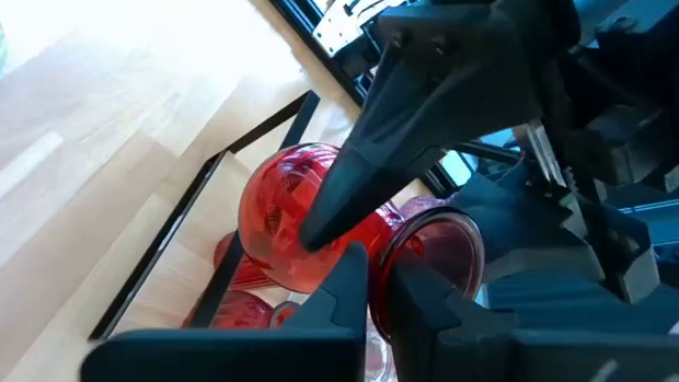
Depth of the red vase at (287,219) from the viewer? around 14.0 centimetres
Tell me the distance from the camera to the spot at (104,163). around 32.2 centimetres
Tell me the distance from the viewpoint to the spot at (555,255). around 13.2 centimetres
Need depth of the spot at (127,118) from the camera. around 34.8 centimetres
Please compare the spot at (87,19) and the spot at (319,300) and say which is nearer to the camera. the spot at (319,300)
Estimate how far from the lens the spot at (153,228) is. around 33.8 centimetres
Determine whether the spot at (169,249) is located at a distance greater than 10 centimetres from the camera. yep
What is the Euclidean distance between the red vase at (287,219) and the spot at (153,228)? around 25.5 centimetres
